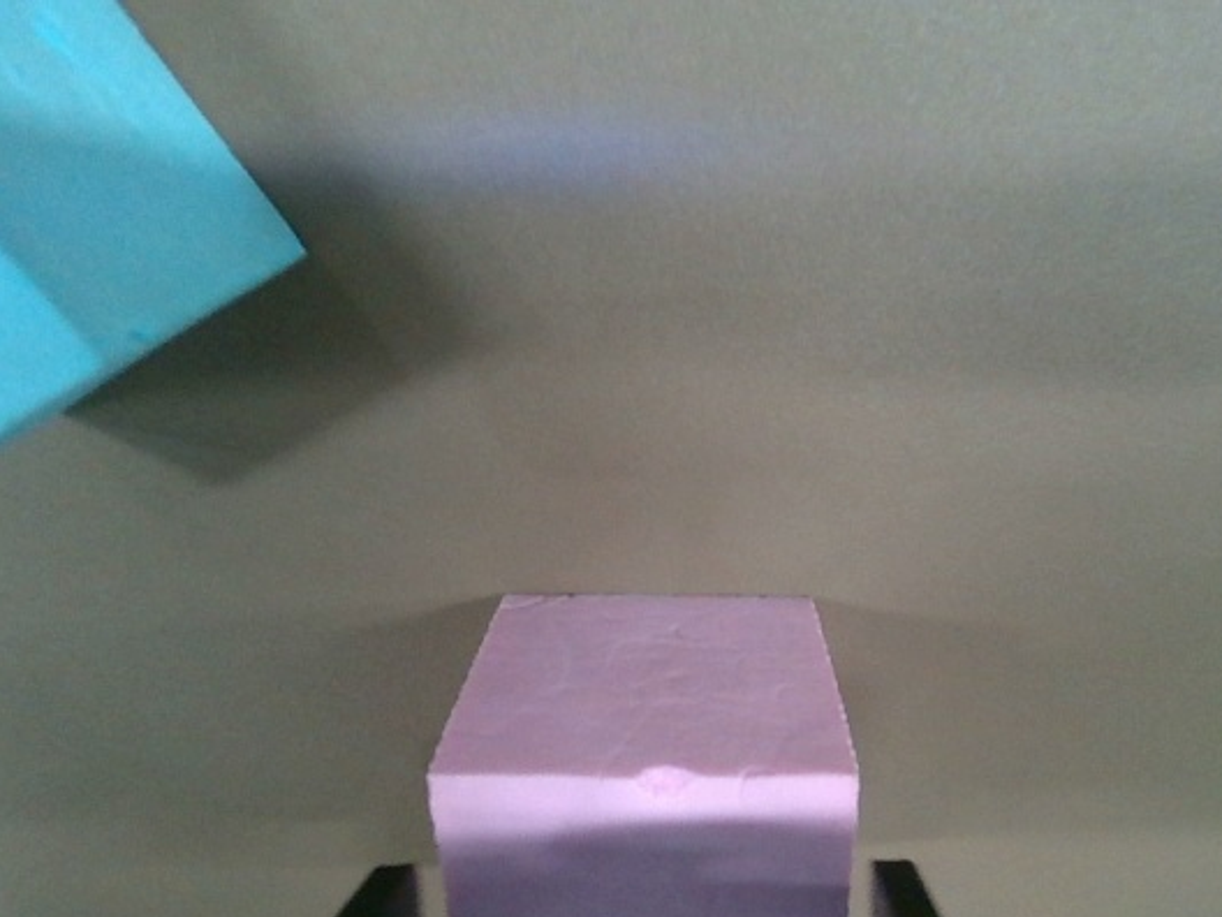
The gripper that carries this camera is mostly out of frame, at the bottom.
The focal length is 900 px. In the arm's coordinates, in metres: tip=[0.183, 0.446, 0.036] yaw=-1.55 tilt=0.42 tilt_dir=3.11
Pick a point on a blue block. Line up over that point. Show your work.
Blue block: pixel (79, 209)
Going straight down, the gripper lands at: (648, 885)
Gap right in the image: about -0.058 m
Gap up in the image: about 0.119 m
Image right, in the arm's axes = (cos(yaw), sin(yaw)) = (cos(-1.55), sin(-1.55)) = (0.021, -1.000)
Image up, in the arm's axes = (-sin(yaw), cos(yaw)) = (1.000, 0.021)
Move = gap right * image right + gap up * image up = -0.058 * (0.021, -1.000) + 0.119 * (1.000, 0.021) = (0.118, 0.060) m
Goal = tip + move = (0.183, 0.446) + (0.118, 0.060) = (0.301, 0.506) m
Length of the move = sqrt(0.118^2 + 0.060^2) = 0.132 m
Lined up to begin with (within 0.02 m)? 0.132 >= 0.02, so no
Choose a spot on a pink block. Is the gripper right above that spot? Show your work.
Pink block: pixel (642, 811)
Going straight down, the gripper lands at: (648, 885)
Gap right in the image: about 0.003 m
Gap up in the image: about 0.042 m
Image right, in the arm's axes = (cos(yaw), sin(yaw)) = (cos(-1.55), sin(-1.55)) = (0.021, -1.000)
Image up, in the arm's axes = (-sin(yaw), cos(yaw)) = (1.000, 0.021)
Move = gap right * image right + gap up * image up = 0.003 * (0.021, -1.000) + 0.042 * (1.000, 0.021) = (0.042, -0.002) m
Goal = tip + move = (0.183, 0.446) + (0.042, -0.002) = (0.225, 0.444) m
Length of the move = sqrt(0.042^2 + (-0.002)^2) = 0.042 m
Lined up (within 0.02 m)? 0.042 >= 0.02, so no
